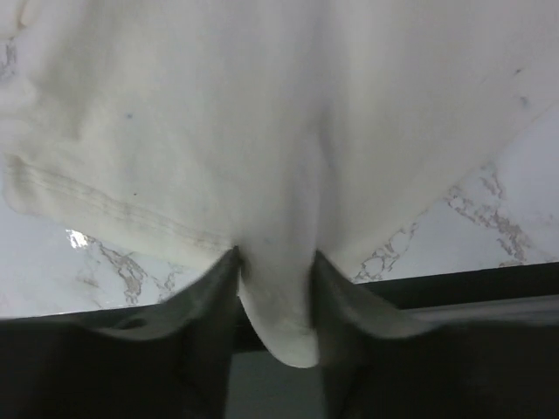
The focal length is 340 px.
the spot at (452, 181) camera depth:
13.8 cm
the spot at (314, 131) camera depth:
12.9 cm
the spot at (500, 60) camera depth:
11.8 cm
the spot at (486, 97) camera depth:
12.3 cm
the spot at (316, 60) camera depth:
11.9 cm
